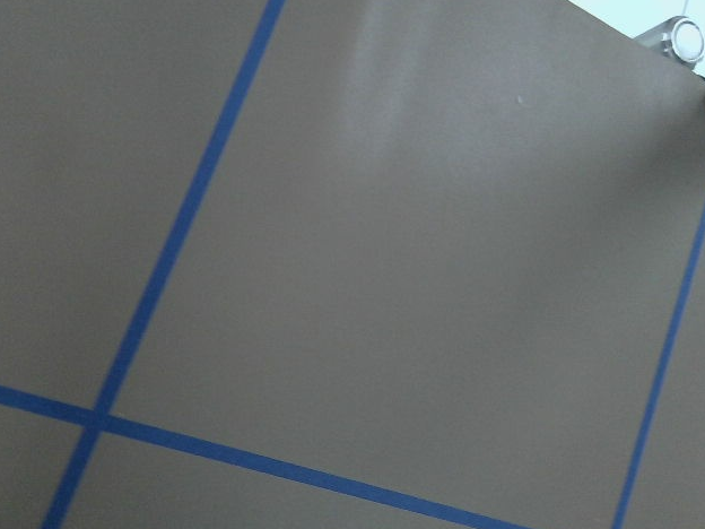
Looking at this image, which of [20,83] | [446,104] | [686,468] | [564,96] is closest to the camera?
[20,83]

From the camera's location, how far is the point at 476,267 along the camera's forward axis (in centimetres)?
38.4

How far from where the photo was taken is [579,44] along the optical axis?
41.5cm

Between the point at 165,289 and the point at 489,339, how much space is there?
229 mm

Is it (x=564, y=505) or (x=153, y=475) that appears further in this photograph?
(x=564, y=505)

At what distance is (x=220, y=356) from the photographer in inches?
12.98

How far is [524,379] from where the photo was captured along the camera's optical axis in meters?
0.40

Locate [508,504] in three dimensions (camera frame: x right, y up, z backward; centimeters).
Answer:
(11.7, -17.9, -38.9)

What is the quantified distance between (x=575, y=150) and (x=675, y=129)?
105 mm

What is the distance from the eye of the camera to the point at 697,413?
0.44 meters

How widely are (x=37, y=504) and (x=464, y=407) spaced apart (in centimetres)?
27.6

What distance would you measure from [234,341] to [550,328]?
23.8cm

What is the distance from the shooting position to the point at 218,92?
332 mm

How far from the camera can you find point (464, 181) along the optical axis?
38.3 centimetres

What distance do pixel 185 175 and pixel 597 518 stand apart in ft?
1.32

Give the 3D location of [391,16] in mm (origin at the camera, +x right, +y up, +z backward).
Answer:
(27, 174, -369)

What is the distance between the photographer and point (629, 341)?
42.4cm

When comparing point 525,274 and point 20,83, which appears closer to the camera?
point 20,83

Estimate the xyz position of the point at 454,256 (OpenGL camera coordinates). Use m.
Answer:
(0.074, 0.006, -0.380)

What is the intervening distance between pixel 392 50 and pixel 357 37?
0.086ft

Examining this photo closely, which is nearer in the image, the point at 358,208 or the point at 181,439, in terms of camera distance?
the point at 181,439

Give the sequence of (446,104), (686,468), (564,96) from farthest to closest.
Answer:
(686,468) > (564,96) > (446,104)

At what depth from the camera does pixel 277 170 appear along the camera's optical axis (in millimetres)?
343
